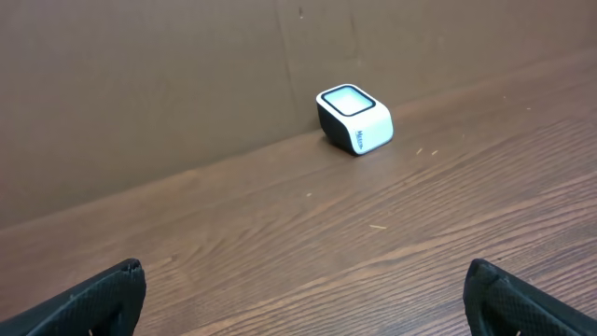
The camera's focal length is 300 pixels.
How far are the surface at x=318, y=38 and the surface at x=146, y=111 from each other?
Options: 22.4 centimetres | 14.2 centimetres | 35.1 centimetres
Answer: 35.1 centimetres
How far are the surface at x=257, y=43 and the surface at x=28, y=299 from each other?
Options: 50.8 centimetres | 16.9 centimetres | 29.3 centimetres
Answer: 50.8 centimetres
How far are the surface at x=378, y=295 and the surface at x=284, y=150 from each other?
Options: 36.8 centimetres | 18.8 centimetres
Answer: 36.8 centimetres
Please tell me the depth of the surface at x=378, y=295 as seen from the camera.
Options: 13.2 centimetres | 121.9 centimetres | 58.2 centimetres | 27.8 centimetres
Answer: 27.8 centimetres
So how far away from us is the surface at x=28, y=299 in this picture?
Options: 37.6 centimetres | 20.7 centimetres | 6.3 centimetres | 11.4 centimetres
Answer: 37.6 centimetres
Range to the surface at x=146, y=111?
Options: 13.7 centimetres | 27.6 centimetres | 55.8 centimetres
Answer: 55.8 centimetres
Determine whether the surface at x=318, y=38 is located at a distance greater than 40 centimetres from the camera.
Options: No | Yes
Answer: Yes
